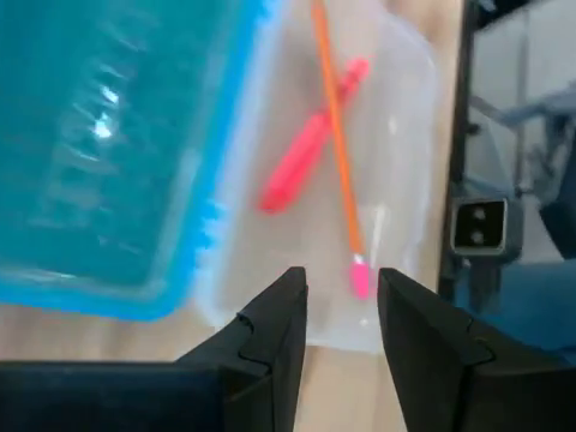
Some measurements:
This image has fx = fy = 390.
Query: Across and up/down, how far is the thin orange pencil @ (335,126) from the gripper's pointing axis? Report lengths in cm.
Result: 0.5cm right and 2.4cm up
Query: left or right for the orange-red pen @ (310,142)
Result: Left
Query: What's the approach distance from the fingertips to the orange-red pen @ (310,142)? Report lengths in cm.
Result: 16.8cm
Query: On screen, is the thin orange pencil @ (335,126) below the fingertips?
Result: No
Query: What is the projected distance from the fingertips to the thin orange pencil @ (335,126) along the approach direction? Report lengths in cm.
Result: 18.5cm
